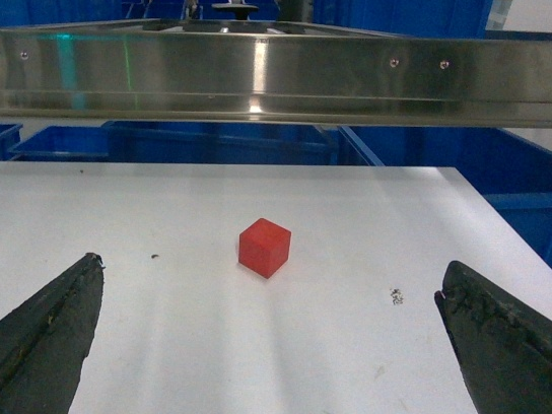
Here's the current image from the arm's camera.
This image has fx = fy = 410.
The span of the block @ <264, 247> from edge to edge is 5.2 cm.
